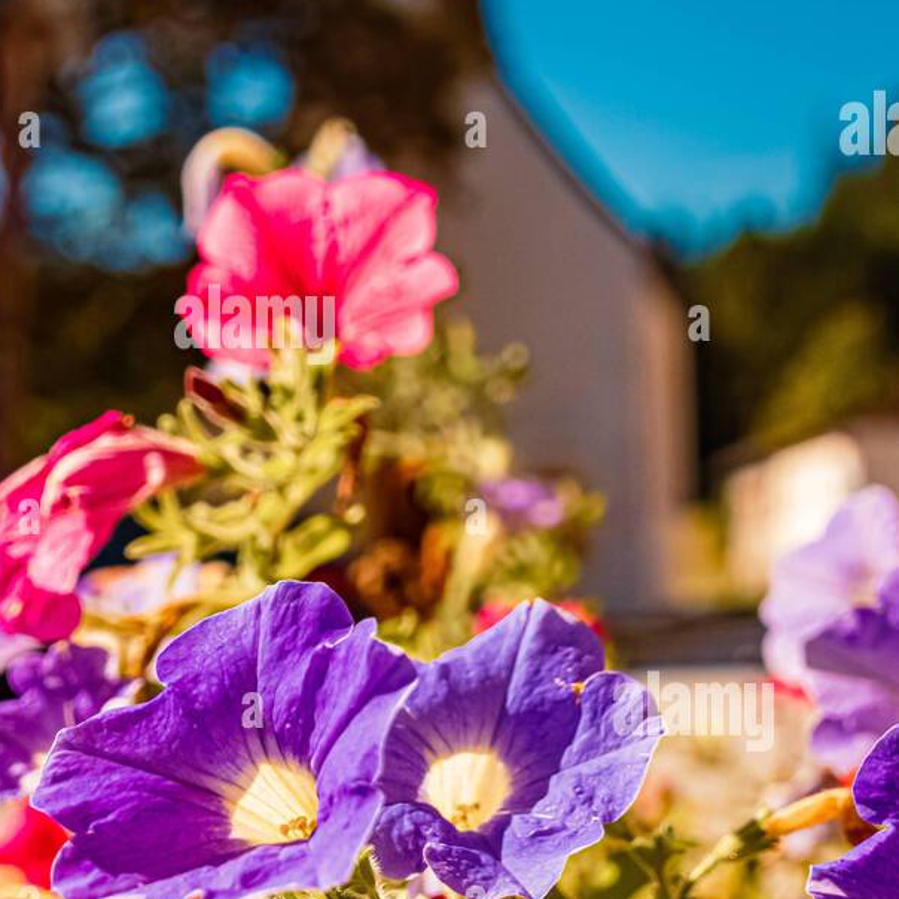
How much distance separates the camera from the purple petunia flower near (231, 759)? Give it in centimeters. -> 51.6
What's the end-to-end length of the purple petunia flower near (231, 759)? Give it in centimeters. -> 6.9
